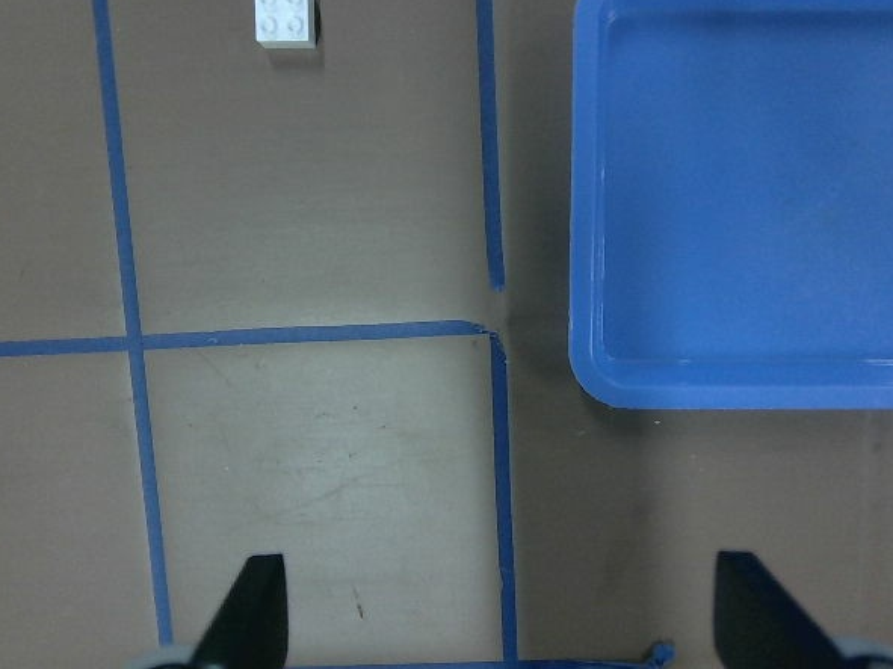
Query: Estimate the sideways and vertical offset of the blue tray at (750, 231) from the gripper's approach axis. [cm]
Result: right by 17.6, up by 7.4
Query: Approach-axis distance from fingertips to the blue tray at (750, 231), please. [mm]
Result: 296
